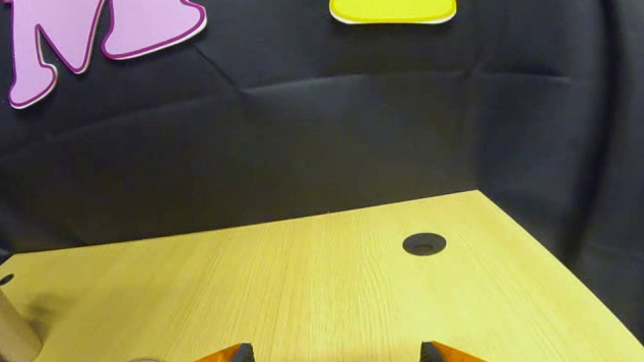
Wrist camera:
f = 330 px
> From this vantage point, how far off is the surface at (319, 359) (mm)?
221 mm
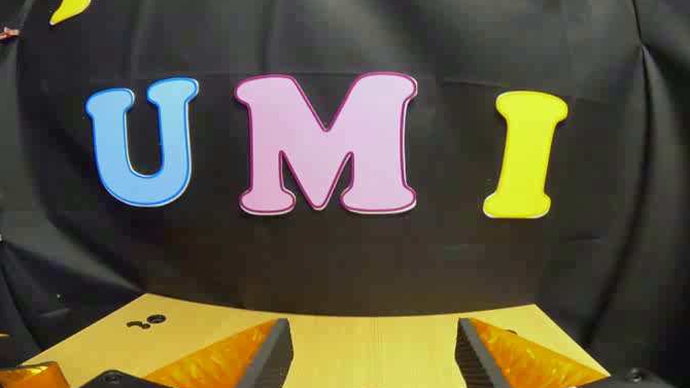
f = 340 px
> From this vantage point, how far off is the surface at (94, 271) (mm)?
734 mm
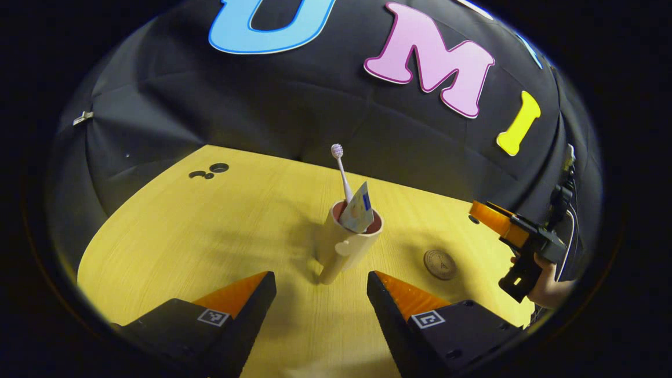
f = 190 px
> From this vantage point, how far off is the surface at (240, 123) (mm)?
432 mm
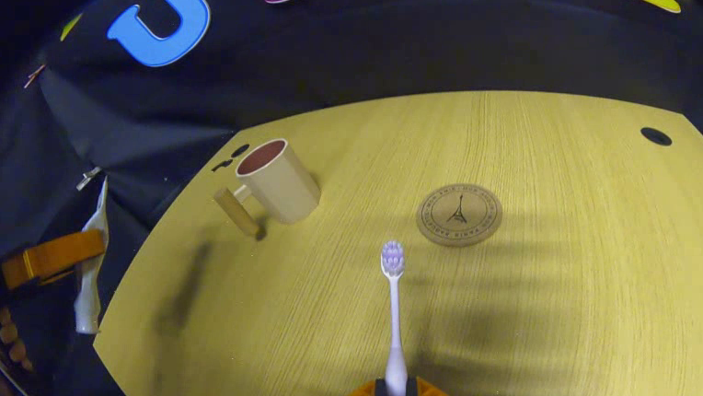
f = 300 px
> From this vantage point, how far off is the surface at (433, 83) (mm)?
523 mm
